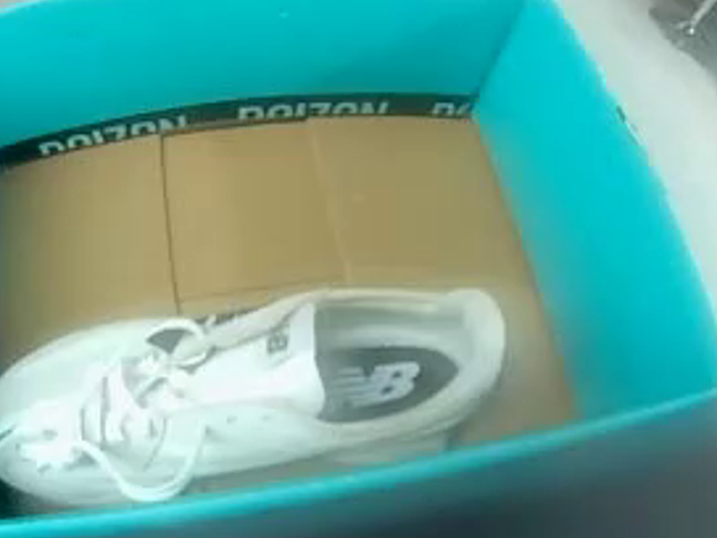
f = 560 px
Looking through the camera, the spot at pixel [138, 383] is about 249 mm away.
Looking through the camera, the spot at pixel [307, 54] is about 364 mm away.
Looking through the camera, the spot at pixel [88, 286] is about 343 mm away.
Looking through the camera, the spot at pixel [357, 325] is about 280 mm away.
